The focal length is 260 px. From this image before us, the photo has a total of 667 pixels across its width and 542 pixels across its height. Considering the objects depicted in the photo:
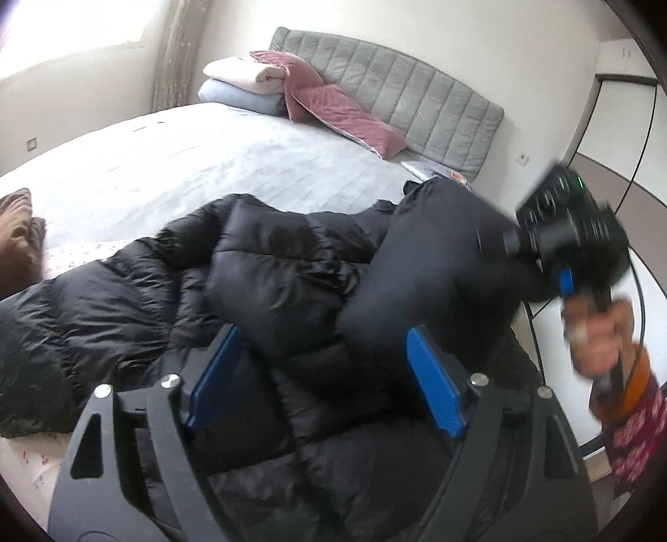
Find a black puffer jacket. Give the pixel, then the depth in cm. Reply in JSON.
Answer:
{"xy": [266, 267], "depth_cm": 23.6}

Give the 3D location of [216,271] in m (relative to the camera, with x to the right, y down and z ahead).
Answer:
(-0.101, 0.006, 0.226)

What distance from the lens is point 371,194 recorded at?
0.858m

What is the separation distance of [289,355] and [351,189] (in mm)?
710

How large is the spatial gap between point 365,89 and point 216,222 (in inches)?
62.38

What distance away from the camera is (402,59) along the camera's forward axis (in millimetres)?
1229

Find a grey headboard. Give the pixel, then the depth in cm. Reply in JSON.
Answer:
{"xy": [409, 100], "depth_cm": 135.3}

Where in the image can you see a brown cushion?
(18, 241)

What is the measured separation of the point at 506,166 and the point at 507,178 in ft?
0.310

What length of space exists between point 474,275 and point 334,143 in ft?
3.912

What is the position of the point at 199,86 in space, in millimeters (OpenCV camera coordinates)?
(-1124, -1603, 1687)

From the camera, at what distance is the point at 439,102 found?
130.4cm

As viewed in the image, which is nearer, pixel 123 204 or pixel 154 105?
pixel 123 204

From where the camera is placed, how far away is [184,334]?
0.231 meters

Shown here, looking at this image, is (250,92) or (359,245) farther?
(250,92)

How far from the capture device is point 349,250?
299mm

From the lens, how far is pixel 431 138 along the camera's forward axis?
142.8 cm

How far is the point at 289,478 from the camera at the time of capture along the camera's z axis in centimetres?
16.6

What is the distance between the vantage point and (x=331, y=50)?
1.308m

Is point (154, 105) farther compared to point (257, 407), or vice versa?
point (154, 105)

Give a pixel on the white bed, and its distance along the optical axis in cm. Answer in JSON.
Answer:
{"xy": [208, 166], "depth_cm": 67.9}
